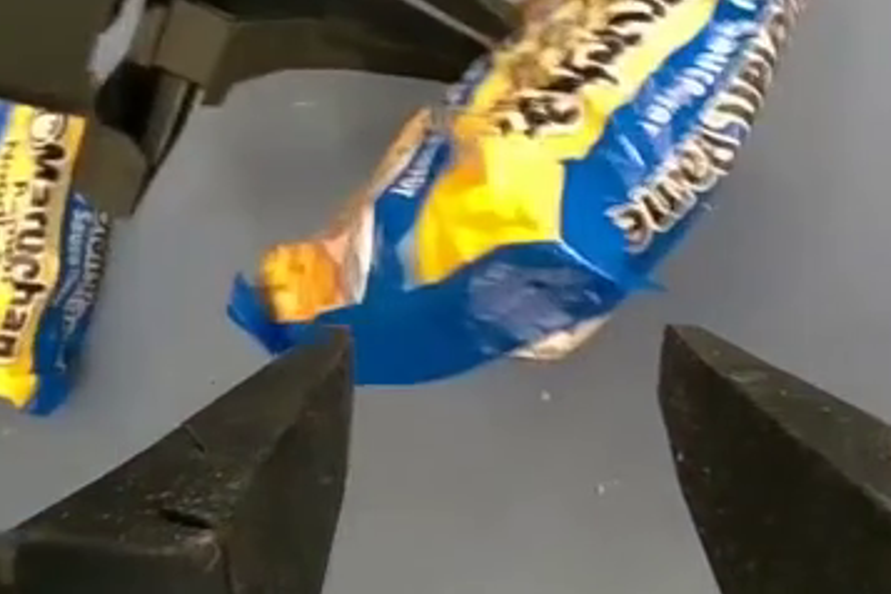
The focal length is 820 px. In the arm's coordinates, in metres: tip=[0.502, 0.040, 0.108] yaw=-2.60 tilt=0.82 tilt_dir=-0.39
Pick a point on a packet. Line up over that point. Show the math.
Packet: pixel (580, 111)
Going straight down, the gripper lands at: (723, 408)
Gap right in the picture ≈ 0.004 m
Gap up in the picture ≈ 0.041 m
Picture right, in the arm's axes = (cos(yaw), sin(yaw)) = (cos(-2.60), sin(-2.60)) = (-0.857, -0.516)
Picture up, in the arm's axes = (-sin(yaw), cos(yaw)) = (0.516, -0.857)
Move = gap right * picture right + gap up * picture up = 0.004 * (-0.857, -0.516) + 0.041 * (0.516, -0.857) = (0.018, -0.037) m
New position = tip + move = (0.502, 0.040) + (0.018, -0.037) = (0.520, 0.003) m
Distance to move = sqrt(0.018^2 + (-0.037)^2) = 0.041 m
Already lined up (within 0.02 m)? 0.041 >= 0.02, so no
